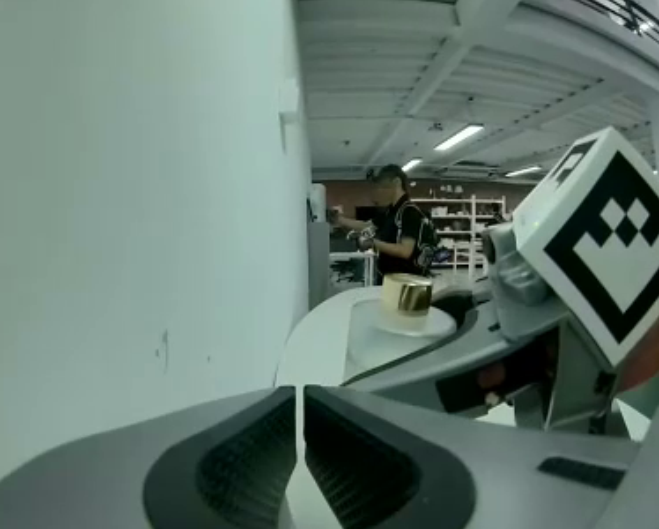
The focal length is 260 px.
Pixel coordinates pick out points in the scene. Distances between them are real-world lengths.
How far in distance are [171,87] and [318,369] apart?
0.524 meters

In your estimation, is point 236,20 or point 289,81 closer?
point 236,20

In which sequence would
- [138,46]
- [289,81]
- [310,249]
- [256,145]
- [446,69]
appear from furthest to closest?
1. [446,69]
2. [310,249]
3. [289,81]
4. [256,145]
5. [138,46]

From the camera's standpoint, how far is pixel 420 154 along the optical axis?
4.760m

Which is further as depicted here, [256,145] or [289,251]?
[289,251]

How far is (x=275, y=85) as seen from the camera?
54.5 centimetres

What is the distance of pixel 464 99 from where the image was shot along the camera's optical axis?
3.101 metres

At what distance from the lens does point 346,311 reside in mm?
877

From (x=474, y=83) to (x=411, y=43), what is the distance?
120.6 centimetres

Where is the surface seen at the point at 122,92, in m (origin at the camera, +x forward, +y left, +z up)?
(0.096, 0.102, 0.088)

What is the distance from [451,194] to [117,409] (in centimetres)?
609.1

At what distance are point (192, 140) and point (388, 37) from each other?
2.646 metres

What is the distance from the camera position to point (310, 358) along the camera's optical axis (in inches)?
22.71

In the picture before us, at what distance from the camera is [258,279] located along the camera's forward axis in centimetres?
39.3

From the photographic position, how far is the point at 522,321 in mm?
116

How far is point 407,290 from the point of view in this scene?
0.508 ft

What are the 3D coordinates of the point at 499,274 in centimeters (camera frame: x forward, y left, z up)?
(13.8, -9.5, -0.5)

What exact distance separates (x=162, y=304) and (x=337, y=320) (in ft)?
2.259

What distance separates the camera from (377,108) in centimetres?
344.9

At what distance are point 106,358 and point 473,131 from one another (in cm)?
426.2

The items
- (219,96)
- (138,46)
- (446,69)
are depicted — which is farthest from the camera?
(446,69)

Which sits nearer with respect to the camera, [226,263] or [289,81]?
[226,263]

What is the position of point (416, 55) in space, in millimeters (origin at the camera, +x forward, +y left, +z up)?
(2166, -894, 2022)
